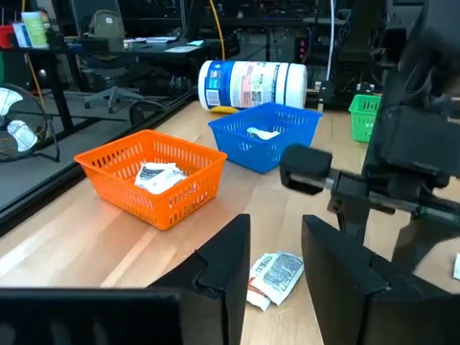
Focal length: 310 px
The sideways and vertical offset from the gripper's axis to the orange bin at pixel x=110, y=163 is 19.5 centimetres left and 7.0 centimetres down.
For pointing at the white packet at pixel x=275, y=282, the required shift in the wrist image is down.
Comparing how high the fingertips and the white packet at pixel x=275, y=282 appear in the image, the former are higher.
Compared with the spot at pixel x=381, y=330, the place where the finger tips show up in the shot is higher.
